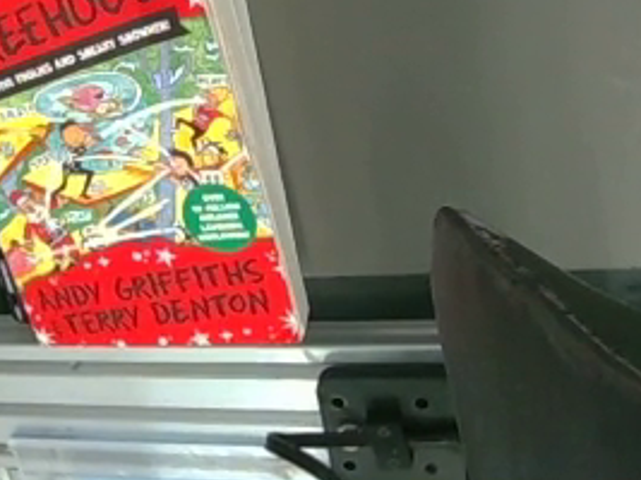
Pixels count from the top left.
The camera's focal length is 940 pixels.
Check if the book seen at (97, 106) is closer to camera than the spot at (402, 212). yes
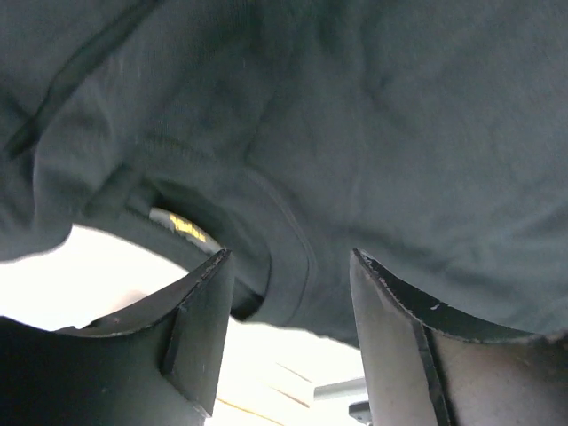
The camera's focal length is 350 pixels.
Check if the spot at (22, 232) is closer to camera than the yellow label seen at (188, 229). yes
